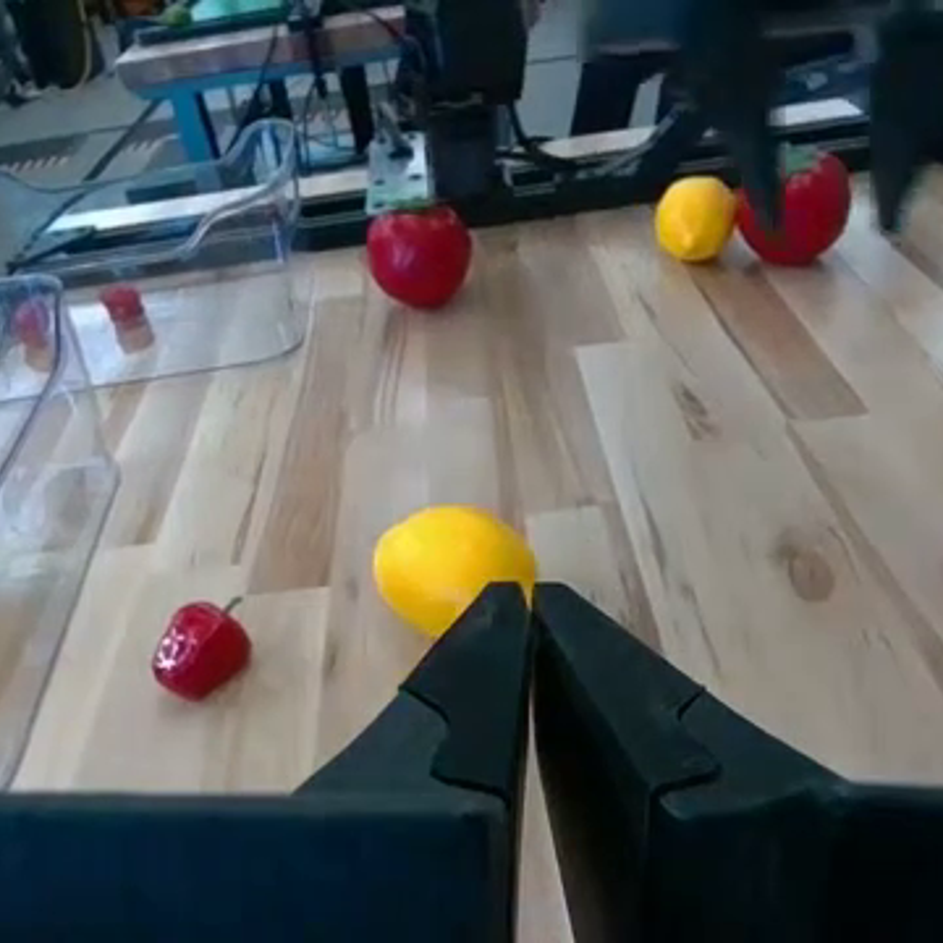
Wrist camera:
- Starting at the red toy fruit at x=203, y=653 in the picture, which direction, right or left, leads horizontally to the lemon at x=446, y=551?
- Right.
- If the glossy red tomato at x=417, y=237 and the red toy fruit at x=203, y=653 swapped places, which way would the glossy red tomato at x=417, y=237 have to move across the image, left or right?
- Left.
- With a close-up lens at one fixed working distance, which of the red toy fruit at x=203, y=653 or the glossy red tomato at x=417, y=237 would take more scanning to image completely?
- The glossy red tomato.
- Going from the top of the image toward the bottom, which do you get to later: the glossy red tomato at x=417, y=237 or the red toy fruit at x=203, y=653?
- The red toy fruit.
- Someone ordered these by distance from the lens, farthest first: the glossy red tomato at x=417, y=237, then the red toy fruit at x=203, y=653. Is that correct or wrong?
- Correct.
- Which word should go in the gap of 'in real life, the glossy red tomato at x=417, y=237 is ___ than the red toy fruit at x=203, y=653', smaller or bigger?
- Bigger.
